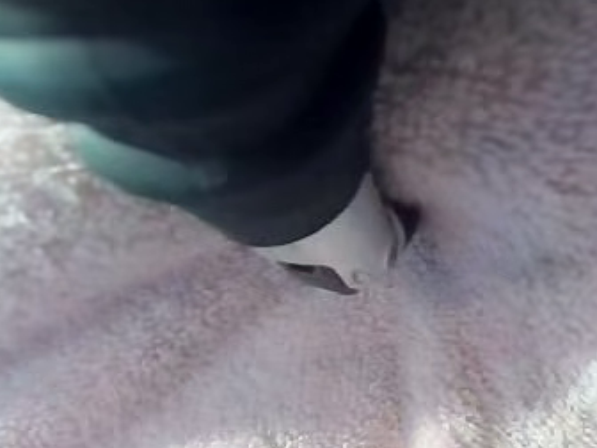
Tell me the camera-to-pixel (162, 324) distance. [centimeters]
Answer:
10.5
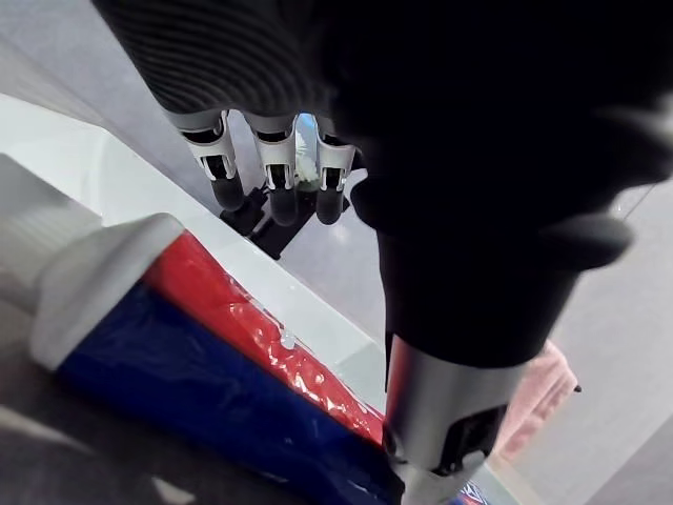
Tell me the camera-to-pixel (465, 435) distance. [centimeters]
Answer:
8.1
